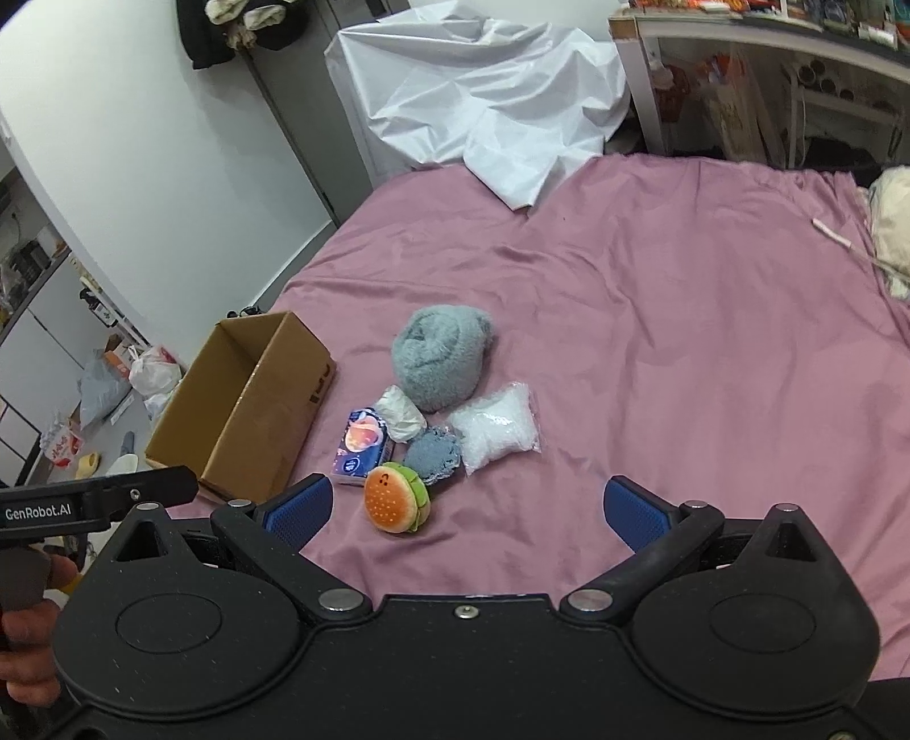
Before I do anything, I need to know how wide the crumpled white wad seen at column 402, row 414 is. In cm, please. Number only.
3
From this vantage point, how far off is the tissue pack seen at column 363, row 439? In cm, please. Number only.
36
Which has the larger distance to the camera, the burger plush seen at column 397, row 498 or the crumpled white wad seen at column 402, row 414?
crumpled white wad
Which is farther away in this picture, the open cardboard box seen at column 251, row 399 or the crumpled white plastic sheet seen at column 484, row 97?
crumpled white plastic sheet
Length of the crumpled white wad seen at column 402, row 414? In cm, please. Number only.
4
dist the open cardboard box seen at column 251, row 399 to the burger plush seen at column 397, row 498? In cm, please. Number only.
17
